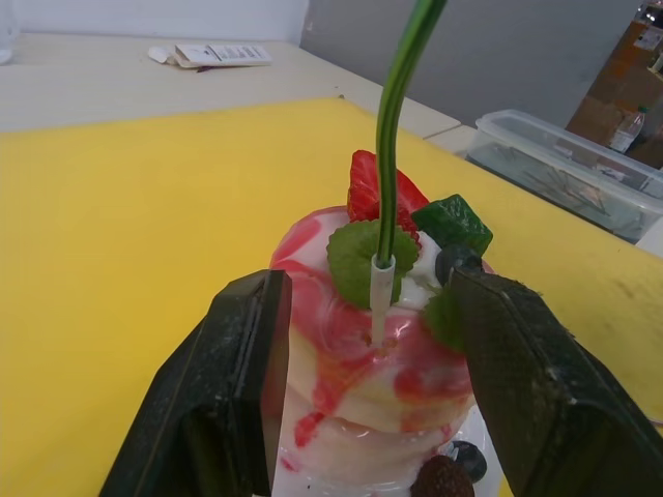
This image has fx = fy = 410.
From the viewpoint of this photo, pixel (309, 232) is 0.123m away.
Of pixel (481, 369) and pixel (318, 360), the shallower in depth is pixel (481, 369).
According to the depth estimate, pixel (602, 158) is 0.488m from the camera.
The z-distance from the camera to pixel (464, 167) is 0.430m.
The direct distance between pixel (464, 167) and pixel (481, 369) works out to 0.384m.
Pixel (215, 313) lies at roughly 0.069m from the camera.
